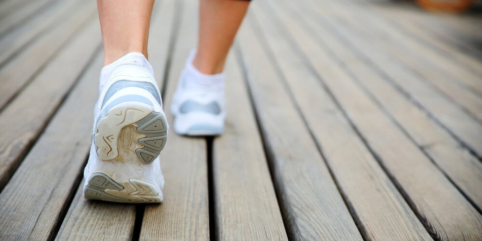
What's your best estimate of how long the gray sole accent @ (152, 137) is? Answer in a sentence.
Tip to tip, the gray sole accent @ (152, 137) measures about 5.5 cm.
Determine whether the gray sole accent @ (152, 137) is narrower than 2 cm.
nope
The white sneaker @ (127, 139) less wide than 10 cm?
yep
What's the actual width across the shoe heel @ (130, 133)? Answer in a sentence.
The real-world width of the shoe heel @ (130, 133) is close to 7.6 cm.
